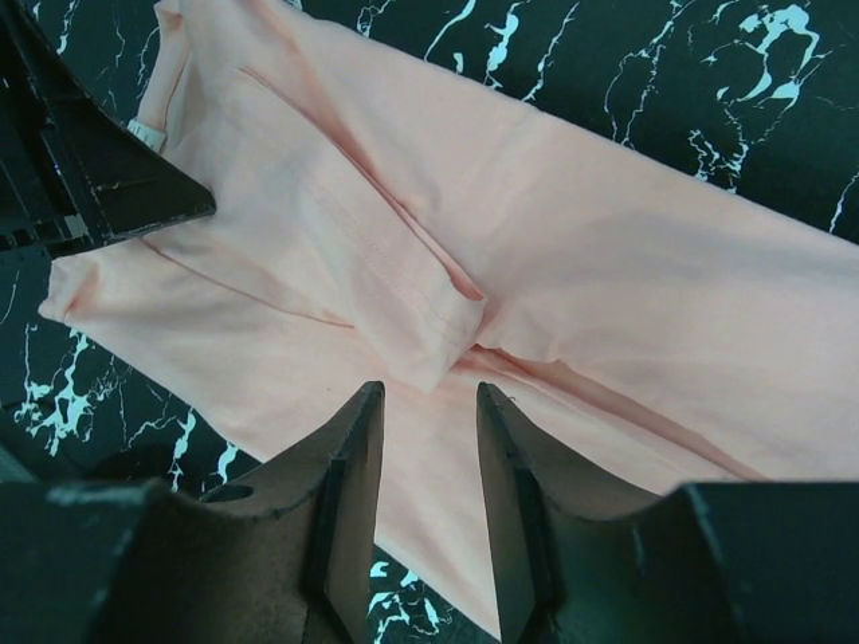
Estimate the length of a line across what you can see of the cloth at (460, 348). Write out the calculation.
Actual size ≈ 21.9 cm
Edge pixels: (378, 540), (559, 120)
Size in pixels = √((559 - 378)² + (540 - 120)²) = 457 px
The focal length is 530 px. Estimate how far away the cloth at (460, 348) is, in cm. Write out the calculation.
Distance = focal length × actual size / size in pixels = 530 × 21.9 / 457 = 25.4 cm
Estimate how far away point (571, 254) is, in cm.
23.4
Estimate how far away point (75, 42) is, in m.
0.356
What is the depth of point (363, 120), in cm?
26.8
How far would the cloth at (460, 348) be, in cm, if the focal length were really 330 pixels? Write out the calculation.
Distance = focal length × actual size / size in pixels = 330 × 21.9 / 457 = 15.8 cm
